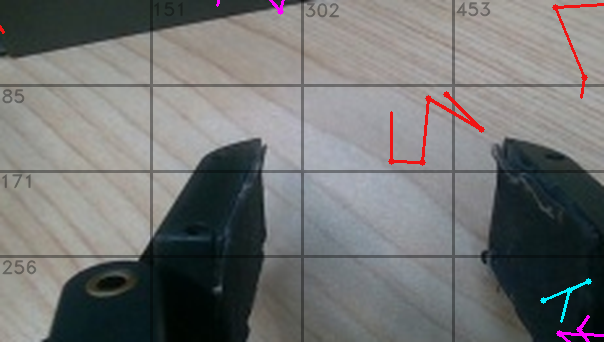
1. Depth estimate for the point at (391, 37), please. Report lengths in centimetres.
14.0
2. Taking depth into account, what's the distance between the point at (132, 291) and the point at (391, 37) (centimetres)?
9.6
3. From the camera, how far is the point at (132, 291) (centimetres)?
6.7
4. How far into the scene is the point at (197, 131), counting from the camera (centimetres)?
13.3
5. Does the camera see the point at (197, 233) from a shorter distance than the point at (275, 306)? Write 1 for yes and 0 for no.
1
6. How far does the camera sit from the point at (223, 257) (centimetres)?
7.1
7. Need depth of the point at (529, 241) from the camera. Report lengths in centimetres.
7.8
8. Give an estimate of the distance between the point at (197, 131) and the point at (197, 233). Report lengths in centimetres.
6.5
